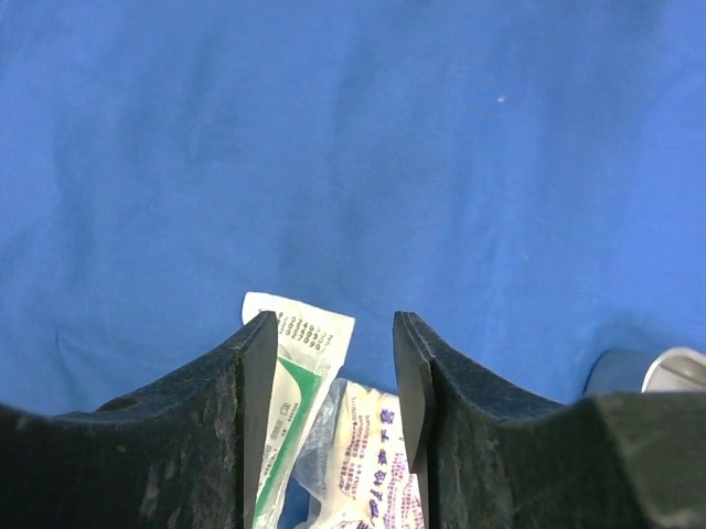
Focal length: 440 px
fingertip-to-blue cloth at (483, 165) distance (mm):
160
